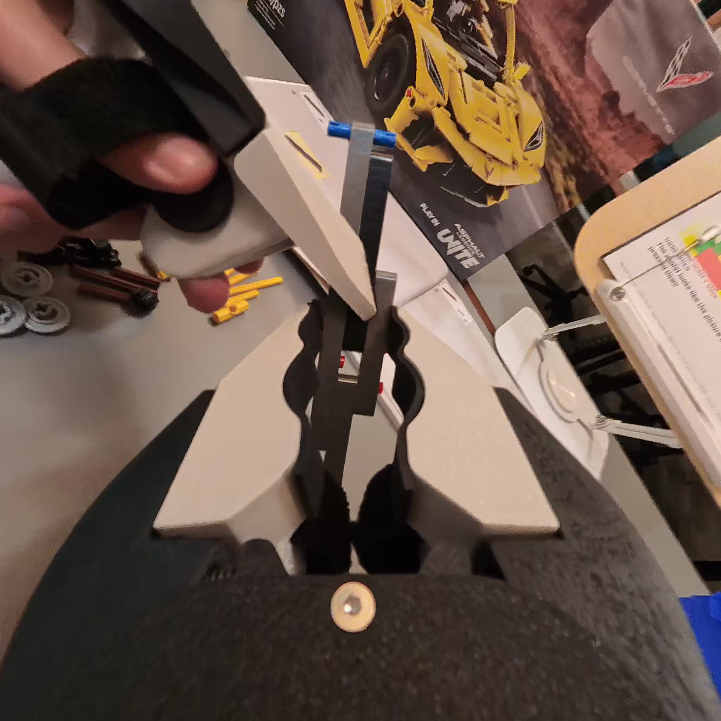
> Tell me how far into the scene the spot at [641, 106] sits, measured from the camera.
0.295 m
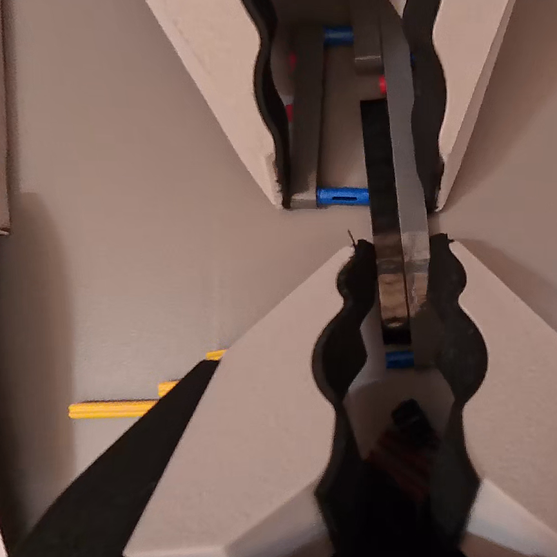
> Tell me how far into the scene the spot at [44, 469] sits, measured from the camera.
0.166 m
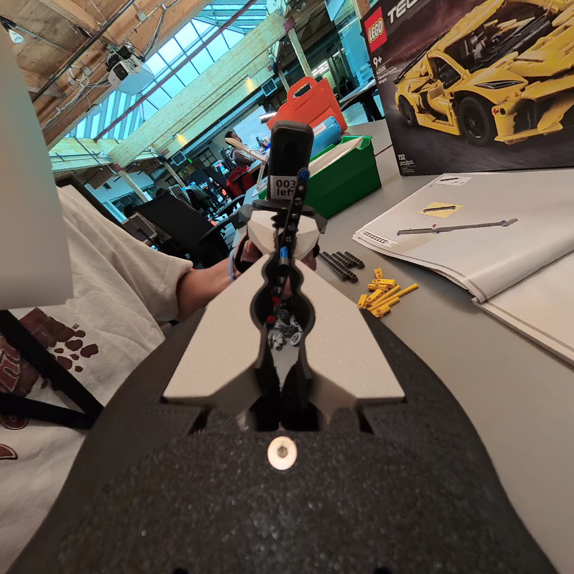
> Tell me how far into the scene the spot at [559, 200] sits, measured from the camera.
0.237 m
